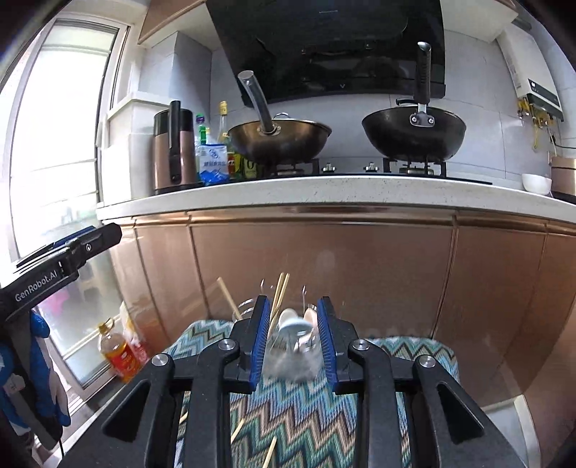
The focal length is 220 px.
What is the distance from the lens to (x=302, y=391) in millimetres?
325

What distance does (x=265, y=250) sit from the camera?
45.1 centimetres

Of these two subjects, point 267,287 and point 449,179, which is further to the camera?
point 267,287

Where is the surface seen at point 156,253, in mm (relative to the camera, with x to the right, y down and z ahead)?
(-402, 24, 566)

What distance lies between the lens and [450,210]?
32.3 cm

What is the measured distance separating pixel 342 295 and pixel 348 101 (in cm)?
82.2

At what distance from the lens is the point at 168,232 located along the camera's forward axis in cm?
52.3

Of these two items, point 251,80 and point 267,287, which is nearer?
point 251,80

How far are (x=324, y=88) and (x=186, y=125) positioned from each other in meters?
0.593

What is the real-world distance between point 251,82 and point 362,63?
61.8 cm

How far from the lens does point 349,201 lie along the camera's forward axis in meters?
0.367

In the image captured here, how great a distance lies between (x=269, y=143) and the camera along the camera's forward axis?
574 millimetres

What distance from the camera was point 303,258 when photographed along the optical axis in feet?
1.423

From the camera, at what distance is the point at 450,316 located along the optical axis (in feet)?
1.243

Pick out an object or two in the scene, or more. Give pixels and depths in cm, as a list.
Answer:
- holder (291, 356): 32.9 cm
- oil bottle (119, 353): 66.3 cm
- cloth (309, 414): 27.6 cm

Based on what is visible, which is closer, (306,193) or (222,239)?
(306,193)

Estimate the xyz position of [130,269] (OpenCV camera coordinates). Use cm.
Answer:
(-58.6, 8.6, 64.3)

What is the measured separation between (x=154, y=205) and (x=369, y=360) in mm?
607
